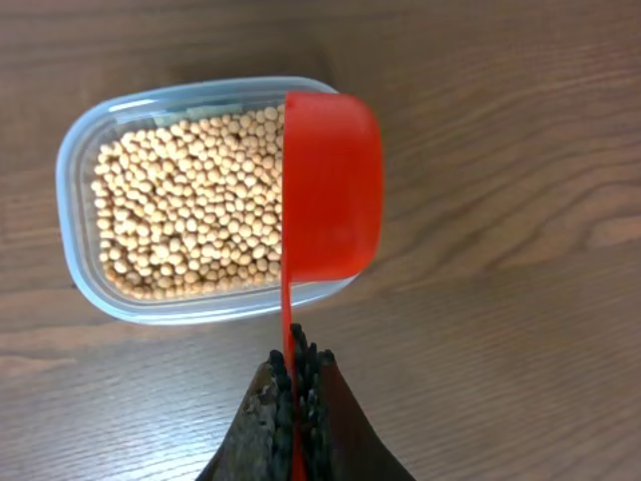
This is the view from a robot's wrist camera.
What's the distance from my viewpoint to the spot at (378,67)? [m] No need to be exact. Use a full sentence.
Answer:
The depth of the spot at (378,67) is 0.31 m.
Compare the depth of the spot at (310,34) and the spot at (214,96). Which is farther? Use a full sentence.
Answer:
Given the spot at (310,34) and the spot at (214,96), the farther one from the lens is the spot at (310,34).
Please report the distance between the lens and the spot at (426,119). [m] No need to be exact. Use a full sentence.
Answer:
The spot at (426,119) sits 0.31 m from the camera.
Find the distance between the spot at (26,234) and the camera. [m] No need to be exact. Use a full sentence.
Answer:
From where the picture was taken, the spot at (26,234) is about 0.26 m away.
quick check: the spot at (437,366) or the spot at (291,424) closer to cam? Use a full sentence.
Answer:
Of the spot at (437,366) and the spot at (291,424), the lower depth value goes to the spot at (291,424).
How far from the spot at (310,34) is the spot at (26,234)? [m] No need to be exact. Use a full sentence.
Answer:
The real-world distance between the spot at (26,234) and the spot at (310,34) is approximately 0.23 m.
